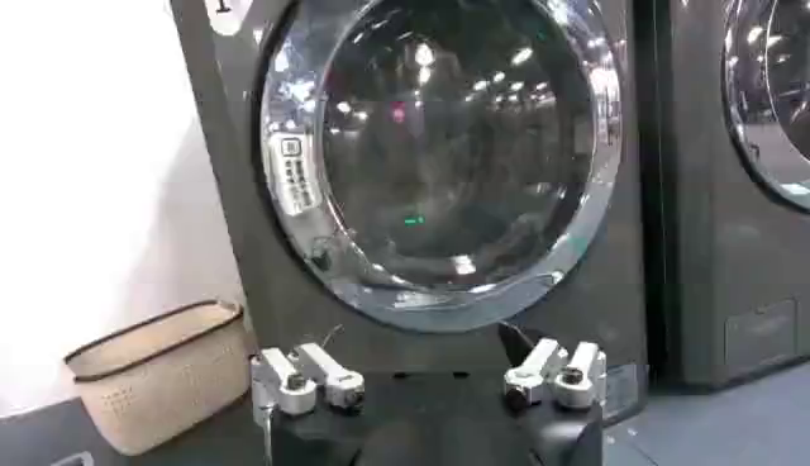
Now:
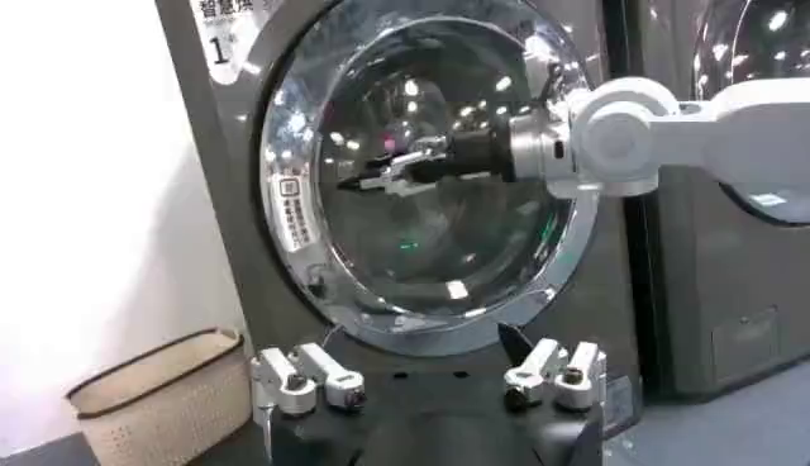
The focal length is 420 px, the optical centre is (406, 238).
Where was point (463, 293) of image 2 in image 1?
[470, 268]
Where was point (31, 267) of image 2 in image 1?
[33, 230]
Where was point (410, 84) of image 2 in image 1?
[424, 49]
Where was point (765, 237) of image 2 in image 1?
[787, 227]
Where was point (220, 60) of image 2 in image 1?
[222, 8]
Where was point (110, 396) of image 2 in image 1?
[109, 361]
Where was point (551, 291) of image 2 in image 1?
[558, 275]
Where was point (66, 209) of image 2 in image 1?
[68, 173]
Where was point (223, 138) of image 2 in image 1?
[223, 95]
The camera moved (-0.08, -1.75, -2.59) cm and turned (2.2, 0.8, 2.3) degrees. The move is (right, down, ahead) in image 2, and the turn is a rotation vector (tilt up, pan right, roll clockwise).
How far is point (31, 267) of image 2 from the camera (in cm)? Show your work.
Same point in image 1: (33, 230)
Lens distortion: small
Corrected for the turn = (33, 230) rotated by (-2.2, -0.8, -2.3) degrees = (22, 261)
Parallax in x = 22 - 31 = -9 px, too small to triangulate
Depth by eye ≈ 118.8 cm
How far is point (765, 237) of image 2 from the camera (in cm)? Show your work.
Same point in image 1: (787, 227)
Lens distortion: small
Corrected for the turn = (787, 227) rotated by (-2.2, -0.8, -2.3) degrees = (776, 228)
Parallax in x = 776 - 765 = 11 px
Pixels from centre = 776 - 406 = 370 px
Depth = (focal length · move right - pixels from centre · move ahead) / parallax = (420 · (-0.08) - 370 · (-2.59)) / 11 = (-33.6 - (-958.3)) / 11 = 924.7 / 11 = 84.1 cm
